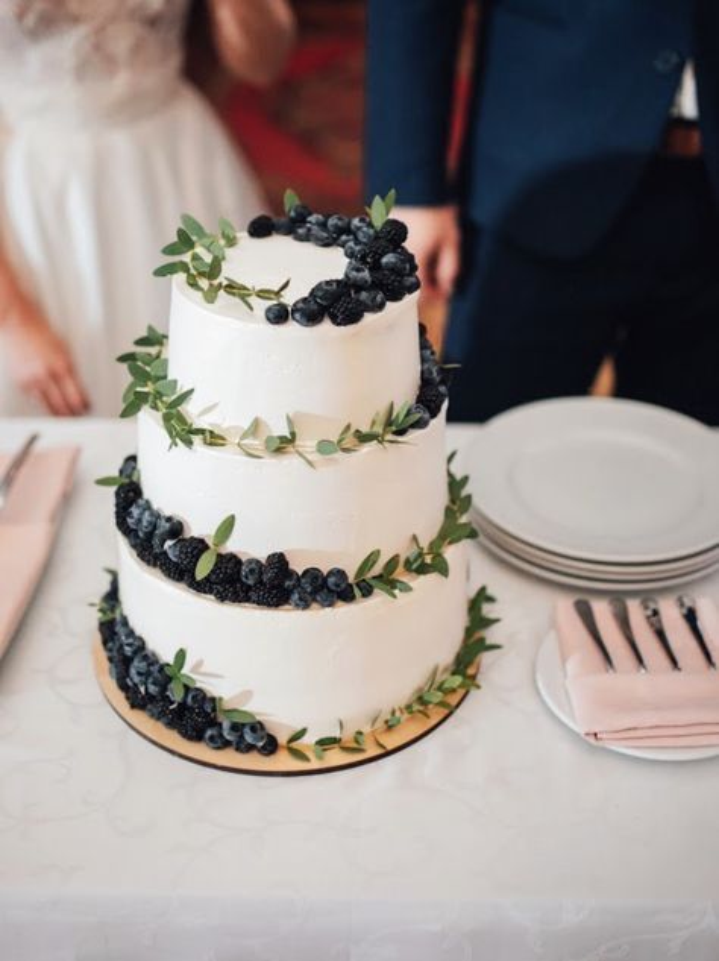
### In this photo, does the three-tier wedding cake lie less than 470 millimetres from the point the shot was taken from? (Y/N)
N

### Say whether the middle cake tier located at column 302, row 494 is located less than 500 millimetres from the camera that shot this. (Y/N)
N

### How far from the camera would you say the white frosted cake tier located at column 302, row 647 is? Don't use digits.
one thousand one hundred two millimetres

### What's the range from the camera to the gold cake board? Don't use digits.
one thousand one hundred thirty-one millimetres

